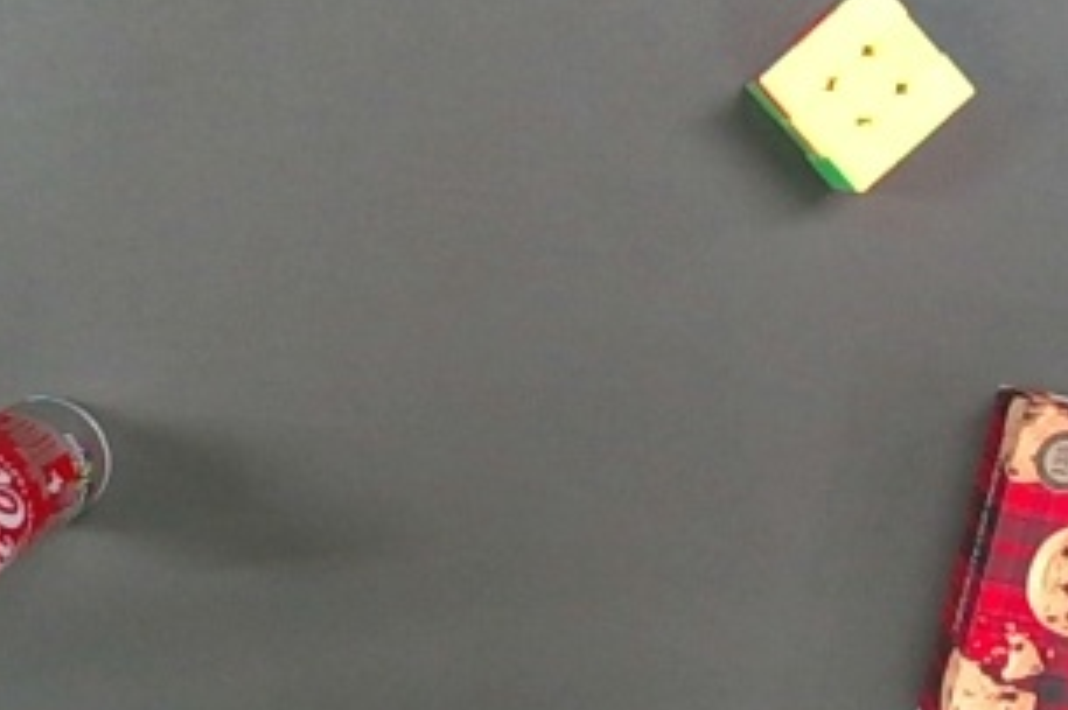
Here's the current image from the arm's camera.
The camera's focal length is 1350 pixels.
(1) Facing the lens head-on, would the red cookie box seen at 1052,673 be off to your left or right?
Solution: left
(2) Which side, left or right, should the arm veer to deliberately nudge the coloured cube seen at 863,85?
Solution: right
